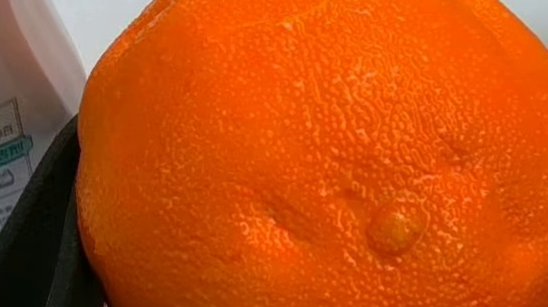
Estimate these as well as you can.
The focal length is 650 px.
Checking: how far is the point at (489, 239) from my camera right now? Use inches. 3 in
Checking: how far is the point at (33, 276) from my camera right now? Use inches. 4 in
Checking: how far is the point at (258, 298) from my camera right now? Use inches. 3 in
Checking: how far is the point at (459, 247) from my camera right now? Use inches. 3 in
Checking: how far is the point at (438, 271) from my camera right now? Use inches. 3 in
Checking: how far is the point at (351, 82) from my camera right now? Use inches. 3 in
